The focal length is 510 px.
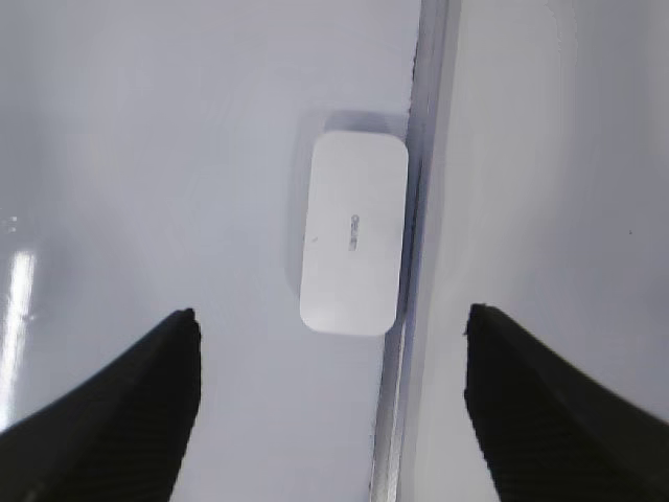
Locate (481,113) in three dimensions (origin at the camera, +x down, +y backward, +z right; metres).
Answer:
(-0.083, -0.360, 0.101)

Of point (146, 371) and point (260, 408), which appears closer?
point (146, 371)

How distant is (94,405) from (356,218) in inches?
9.80

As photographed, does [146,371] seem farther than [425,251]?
No

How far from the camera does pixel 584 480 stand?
70 mm

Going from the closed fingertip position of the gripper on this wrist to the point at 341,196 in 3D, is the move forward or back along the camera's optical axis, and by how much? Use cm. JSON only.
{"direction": "forward", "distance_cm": 20.0}

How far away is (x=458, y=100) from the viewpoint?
361 mm

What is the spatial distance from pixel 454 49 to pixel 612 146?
0.421 ft

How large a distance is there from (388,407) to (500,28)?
10.76 inches

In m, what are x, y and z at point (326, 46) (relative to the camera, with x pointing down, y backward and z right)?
(-0.130, -0.359, -0.007)

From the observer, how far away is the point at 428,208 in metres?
0.358

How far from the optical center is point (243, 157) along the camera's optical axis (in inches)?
14.07

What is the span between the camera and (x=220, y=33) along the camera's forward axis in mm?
362

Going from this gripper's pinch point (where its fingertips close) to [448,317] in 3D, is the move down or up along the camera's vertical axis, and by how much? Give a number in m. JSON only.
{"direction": "down", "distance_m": 0.034}

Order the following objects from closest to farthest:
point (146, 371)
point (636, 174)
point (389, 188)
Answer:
point (146, 371), point (389, 188), point (636, 174)

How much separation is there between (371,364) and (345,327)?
1.76 inches

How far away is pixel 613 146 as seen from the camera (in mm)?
357

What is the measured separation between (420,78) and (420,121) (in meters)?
0.030

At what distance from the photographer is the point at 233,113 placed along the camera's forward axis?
1.178ft

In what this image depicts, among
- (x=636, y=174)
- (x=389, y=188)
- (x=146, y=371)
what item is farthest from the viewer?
(x=636, y=174)

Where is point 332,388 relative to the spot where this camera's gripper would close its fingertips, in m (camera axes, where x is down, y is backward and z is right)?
(0.081, -0.228, -0.002)

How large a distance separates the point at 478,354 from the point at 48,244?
0.336 meters

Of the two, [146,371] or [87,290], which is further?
[87,290]

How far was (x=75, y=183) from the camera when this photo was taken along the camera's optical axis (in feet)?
1.175

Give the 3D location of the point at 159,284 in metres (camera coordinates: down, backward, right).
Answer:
(0.036, -0.355, -0.122)

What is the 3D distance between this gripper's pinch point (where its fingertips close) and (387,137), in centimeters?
22.7

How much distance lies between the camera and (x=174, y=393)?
101 millimetres
